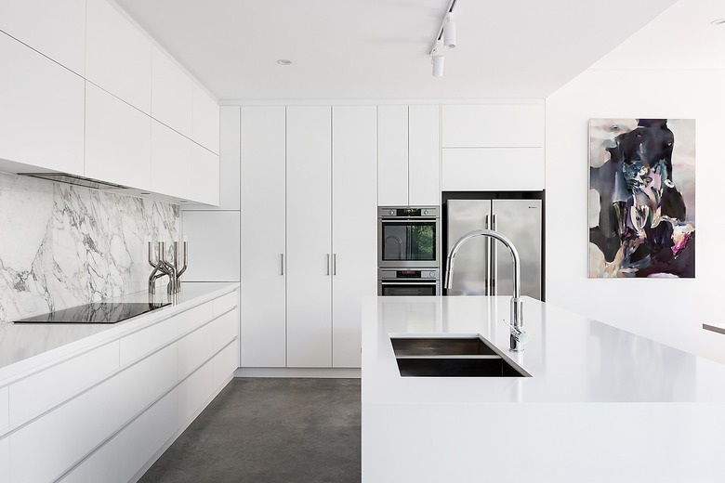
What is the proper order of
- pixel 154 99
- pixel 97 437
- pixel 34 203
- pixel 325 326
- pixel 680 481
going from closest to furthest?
pixel 680 481, pixel 97 437, pixel 34 203, pixel 154 99, pixel 325 326

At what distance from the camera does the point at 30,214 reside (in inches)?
98.6

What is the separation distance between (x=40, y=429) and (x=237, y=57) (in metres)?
2.61

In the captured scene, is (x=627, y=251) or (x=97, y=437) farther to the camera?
(x=627, y=251)

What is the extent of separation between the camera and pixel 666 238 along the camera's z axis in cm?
452

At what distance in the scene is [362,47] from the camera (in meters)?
3.27

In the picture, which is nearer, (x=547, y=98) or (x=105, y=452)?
(x=105, y=452)

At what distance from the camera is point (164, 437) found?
281 cm

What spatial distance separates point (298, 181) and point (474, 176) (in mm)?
1602

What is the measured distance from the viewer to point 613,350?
175 cm

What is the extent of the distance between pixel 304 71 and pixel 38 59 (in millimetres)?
2049

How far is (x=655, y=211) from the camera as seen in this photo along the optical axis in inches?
178

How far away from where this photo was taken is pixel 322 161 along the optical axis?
14.7 feet

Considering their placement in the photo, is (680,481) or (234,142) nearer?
(680,481)

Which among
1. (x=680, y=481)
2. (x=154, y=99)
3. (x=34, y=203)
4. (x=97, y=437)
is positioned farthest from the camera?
(x=154, y=99)

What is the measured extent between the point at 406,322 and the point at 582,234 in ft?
9.49

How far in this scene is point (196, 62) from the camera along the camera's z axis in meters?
3.54

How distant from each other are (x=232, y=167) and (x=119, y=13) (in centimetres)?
196

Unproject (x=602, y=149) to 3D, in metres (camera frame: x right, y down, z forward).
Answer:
(2.22, -0.85, 4.55)

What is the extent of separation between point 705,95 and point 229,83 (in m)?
4.27

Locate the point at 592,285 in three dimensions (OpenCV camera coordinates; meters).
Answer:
(2.14, 0.41, 4.58)

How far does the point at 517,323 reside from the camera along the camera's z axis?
1.78 meters

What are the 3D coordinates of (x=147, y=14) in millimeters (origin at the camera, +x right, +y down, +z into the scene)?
(-1204, -1272, 2760)
